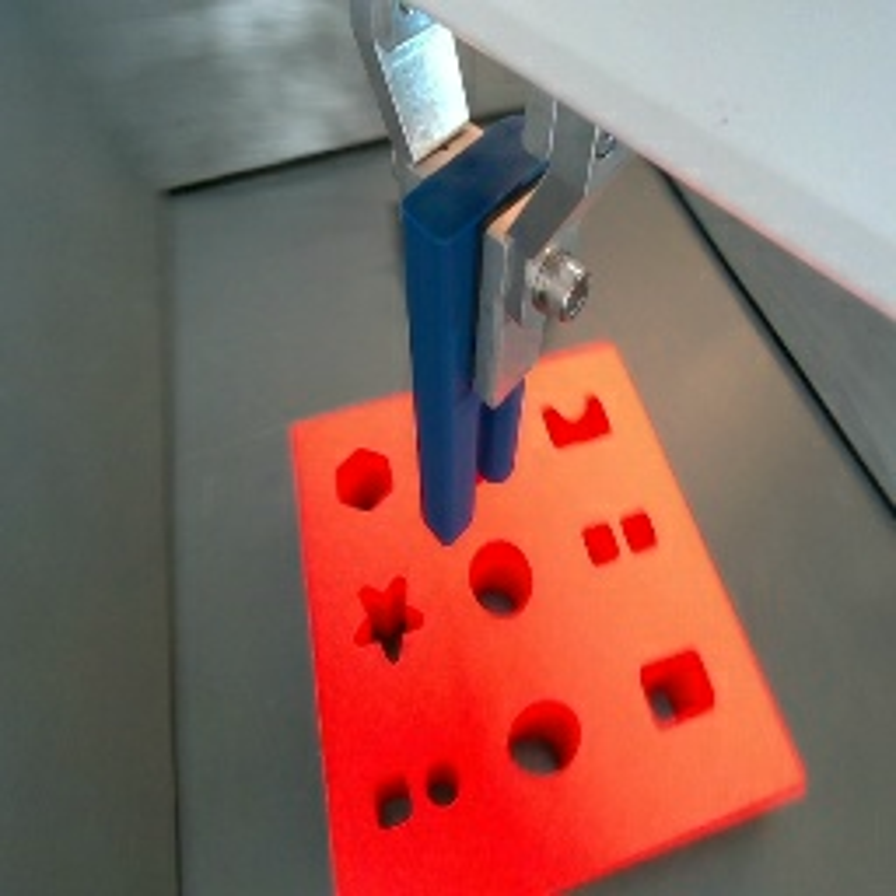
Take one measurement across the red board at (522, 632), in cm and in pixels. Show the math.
Real span ≈ 22.7 cm
Edges: (319, 683), (719, 583)
Span in pixels = √((719 − 319)² + (683 − 583)²) = 412 px
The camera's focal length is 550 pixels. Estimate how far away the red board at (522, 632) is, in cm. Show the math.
Depth = focal length × real span ÷ span in pixels = 550 × 22.7 ÷ 412 = 30.3 cm
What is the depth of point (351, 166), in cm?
57.0
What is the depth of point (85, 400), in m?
0.37
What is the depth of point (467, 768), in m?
0.27
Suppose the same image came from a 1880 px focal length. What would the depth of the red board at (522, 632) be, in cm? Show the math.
Depth = focal length × real span ÷ span in pixels = 1880 × 22.7 ÷ 412 = 103.6 cm
